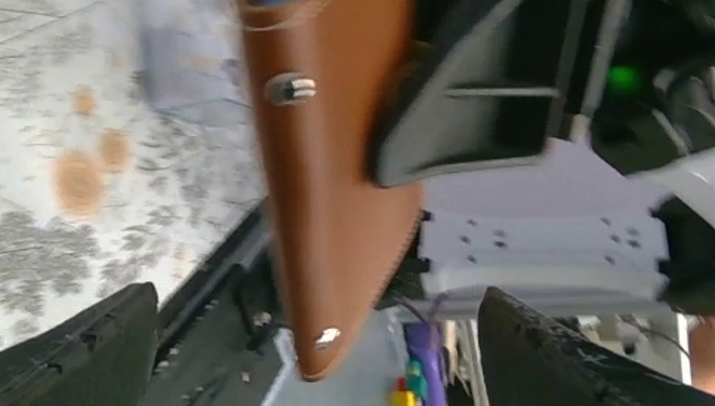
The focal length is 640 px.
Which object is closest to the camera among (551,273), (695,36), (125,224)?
(695,36)

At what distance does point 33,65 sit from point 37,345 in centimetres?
31.5

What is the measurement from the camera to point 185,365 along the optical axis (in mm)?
469

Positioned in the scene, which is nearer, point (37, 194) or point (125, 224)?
point (37, 194)

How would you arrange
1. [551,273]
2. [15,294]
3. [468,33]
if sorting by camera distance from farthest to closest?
[551,273] → [15,294] → [468,33]

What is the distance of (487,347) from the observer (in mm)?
137

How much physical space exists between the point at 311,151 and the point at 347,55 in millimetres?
23

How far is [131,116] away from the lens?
0.442m

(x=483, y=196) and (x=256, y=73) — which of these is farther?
(x=483, y=196)

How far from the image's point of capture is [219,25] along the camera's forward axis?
573 millimetres

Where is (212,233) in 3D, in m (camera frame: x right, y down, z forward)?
(-0.122, 0.025, 0.526)

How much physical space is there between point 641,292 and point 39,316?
17.51 inches

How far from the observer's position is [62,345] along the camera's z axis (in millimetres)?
98

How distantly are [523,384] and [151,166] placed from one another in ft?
1.291

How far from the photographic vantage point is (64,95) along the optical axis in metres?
0.383

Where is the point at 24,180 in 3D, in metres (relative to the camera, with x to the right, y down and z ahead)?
(-0.188, -0.013, 0.347)

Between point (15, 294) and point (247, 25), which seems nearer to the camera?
point (247, 25)

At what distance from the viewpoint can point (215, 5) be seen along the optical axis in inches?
22.41

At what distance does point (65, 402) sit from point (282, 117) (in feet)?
0.204

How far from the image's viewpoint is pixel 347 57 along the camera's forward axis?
0.446ft

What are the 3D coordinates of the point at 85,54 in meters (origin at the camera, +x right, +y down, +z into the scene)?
(-0.177, -0.096, 0.404)

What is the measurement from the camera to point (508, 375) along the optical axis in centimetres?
12.2
